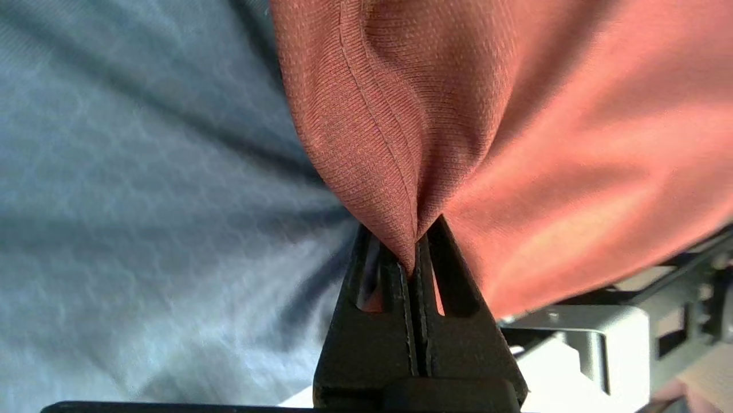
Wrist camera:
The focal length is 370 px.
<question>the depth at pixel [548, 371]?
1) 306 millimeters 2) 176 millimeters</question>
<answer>1)</answer>
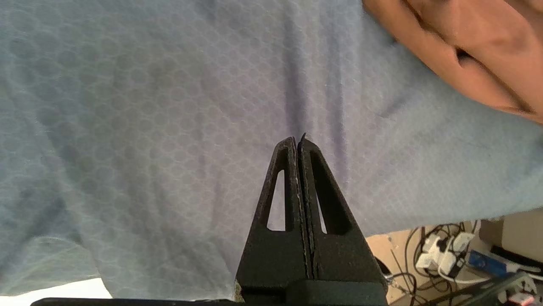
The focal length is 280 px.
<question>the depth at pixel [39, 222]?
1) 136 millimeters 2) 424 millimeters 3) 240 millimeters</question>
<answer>1)</answer>
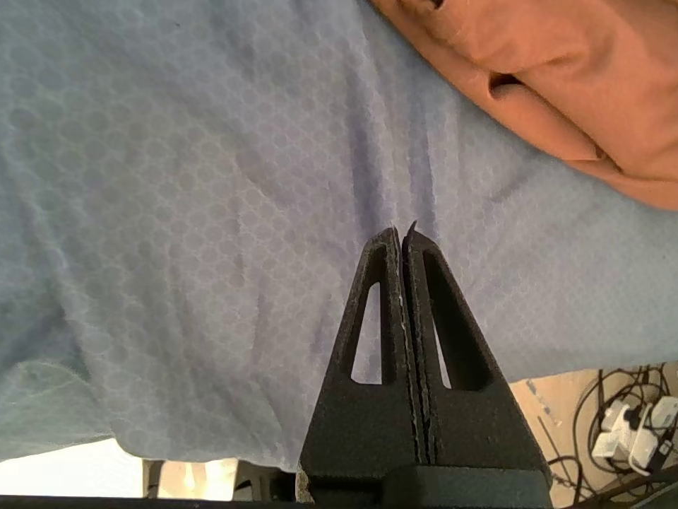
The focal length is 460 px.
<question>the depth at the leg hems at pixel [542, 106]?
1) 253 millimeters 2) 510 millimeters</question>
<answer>1)</answer>
